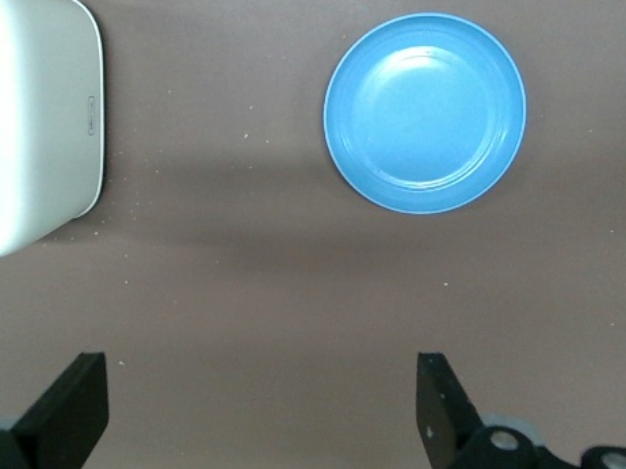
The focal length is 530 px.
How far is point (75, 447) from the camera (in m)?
0.129
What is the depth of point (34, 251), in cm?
58.4
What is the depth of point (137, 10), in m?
0.530
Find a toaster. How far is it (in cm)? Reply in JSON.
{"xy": [8, 50], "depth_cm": 38.4}
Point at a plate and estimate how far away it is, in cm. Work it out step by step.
Pixel: (426, 110)
Opposite edges: (324, 113), (525, 113)
Apparent span = 525 − 324 = 201 px
Actual span ≈ 19.8 cm
Distance from the camera = focal length × actual span ÷ apparent span = 530 × 19.8 ÷ 201 = 52.2 cm
